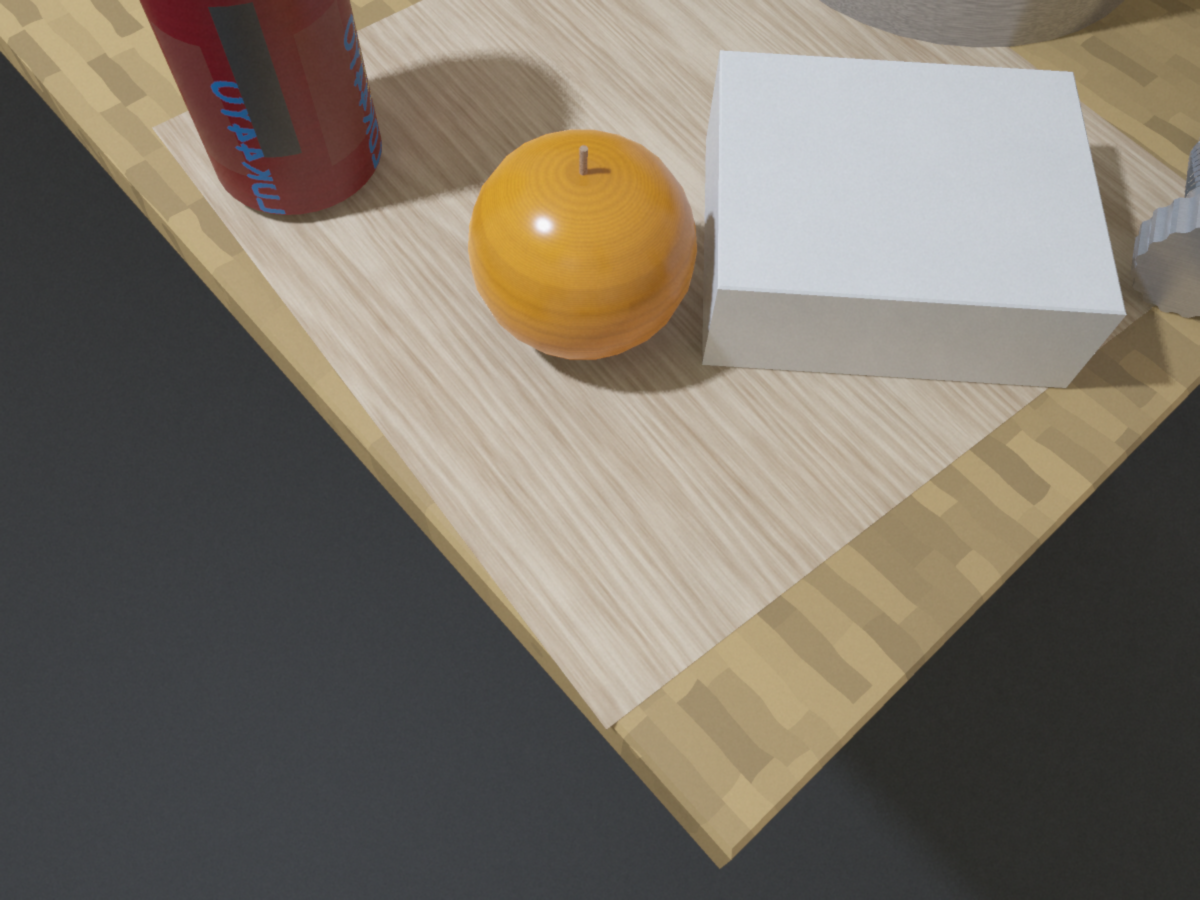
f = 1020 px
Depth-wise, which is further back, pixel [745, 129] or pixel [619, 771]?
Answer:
pixel [619, 771]
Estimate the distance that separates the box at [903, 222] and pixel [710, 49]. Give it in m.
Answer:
0.153 m
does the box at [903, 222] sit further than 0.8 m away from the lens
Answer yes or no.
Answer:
no
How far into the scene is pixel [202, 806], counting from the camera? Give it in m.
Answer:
0.922 m
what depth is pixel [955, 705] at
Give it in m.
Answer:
0.980 m
